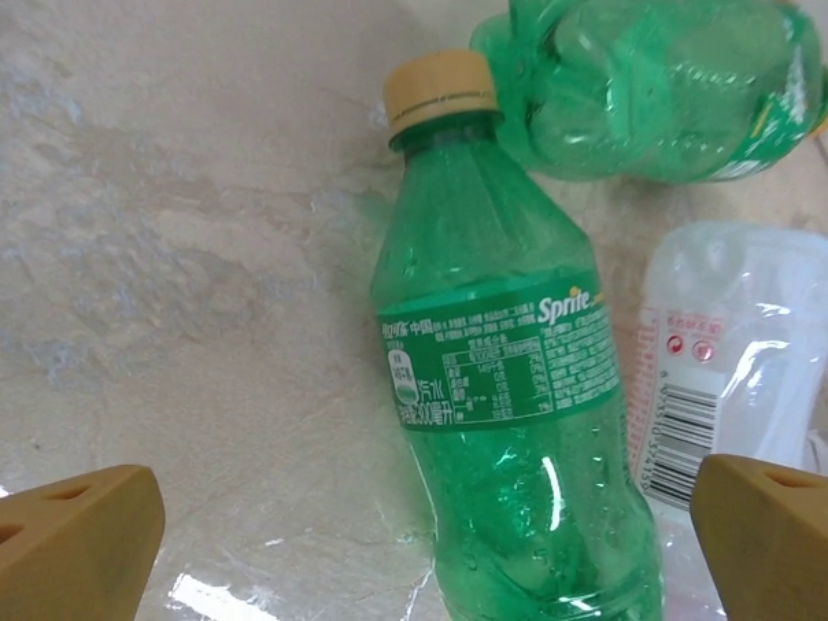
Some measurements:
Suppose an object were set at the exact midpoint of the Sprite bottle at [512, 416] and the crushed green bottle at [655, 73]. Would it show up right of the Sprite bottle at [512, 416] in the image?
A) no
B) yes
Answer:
B) yes
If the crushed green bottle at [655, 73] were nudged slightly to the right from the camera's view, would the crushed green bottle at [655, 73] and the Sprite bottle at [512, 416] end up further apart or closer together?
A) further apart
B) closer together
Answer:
A) further apart
